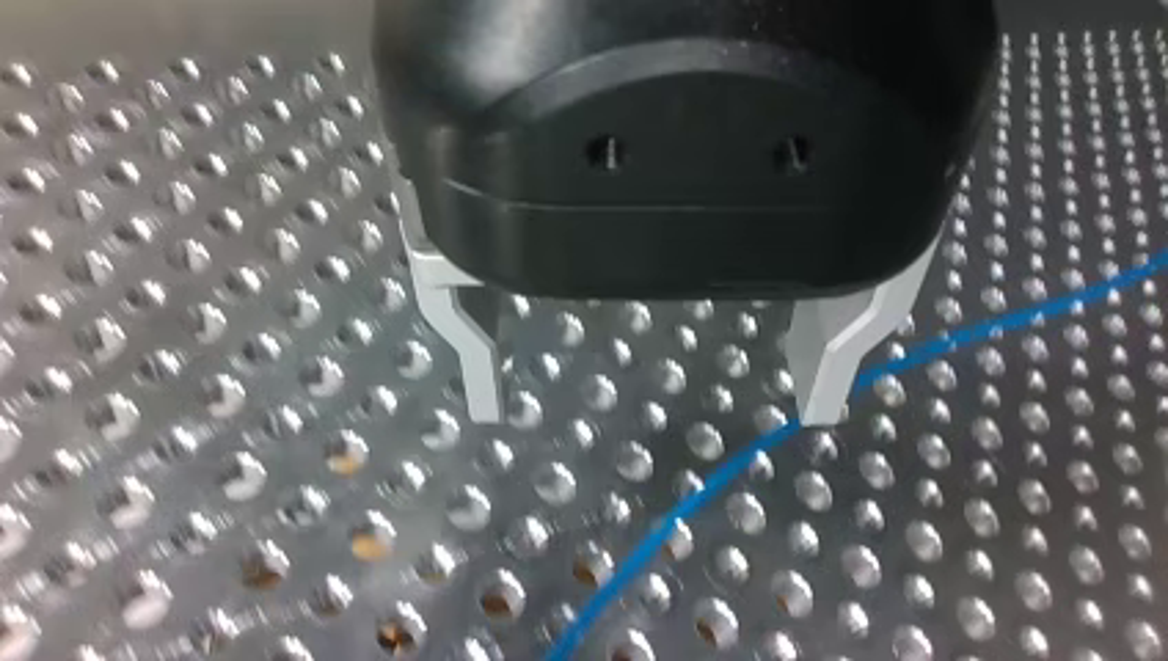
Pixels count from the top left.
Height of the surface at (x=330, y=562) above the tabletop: 0.00 m.
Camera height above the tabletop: 0.16 m.
